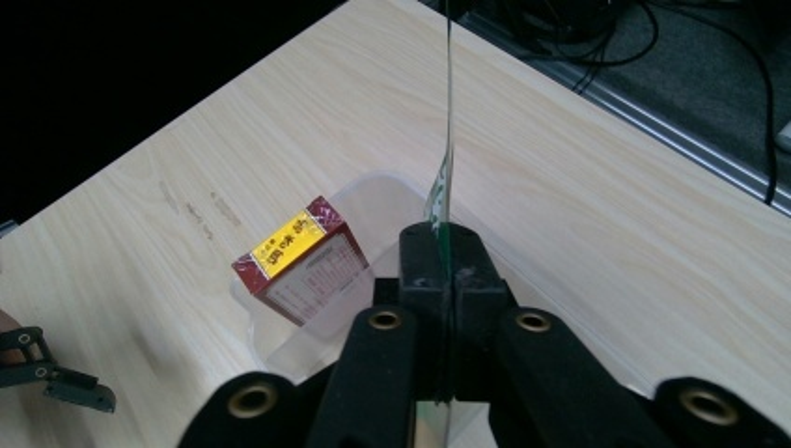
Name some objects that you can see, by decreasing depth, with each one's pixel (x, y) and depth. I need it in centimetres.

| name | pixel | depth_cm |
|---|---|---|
| clear plastic container | [375, 206] | 28.1 |
| red yellow box | [295, 271] | 20.8 |

